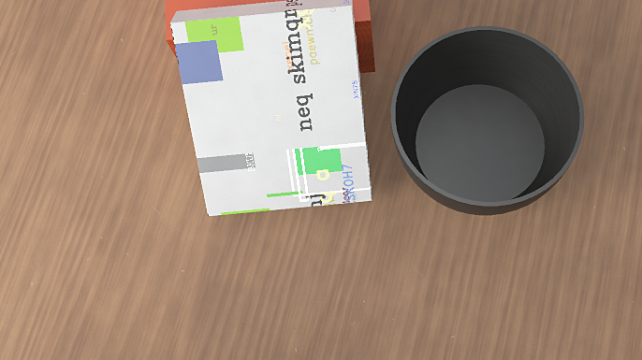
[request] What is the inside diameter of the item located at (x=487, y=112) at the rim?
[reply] 4.0 inches.
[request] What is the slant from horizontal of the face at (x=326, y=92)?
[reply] 45 deg.
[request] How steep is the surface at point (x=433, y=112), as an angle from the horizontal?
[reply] 0 deg.
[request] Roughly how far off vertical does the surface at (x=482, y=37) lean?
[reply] 2 deg.
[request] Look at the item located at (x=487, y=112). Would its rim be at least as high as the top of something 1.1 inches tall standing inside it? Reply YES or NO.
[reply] YES.
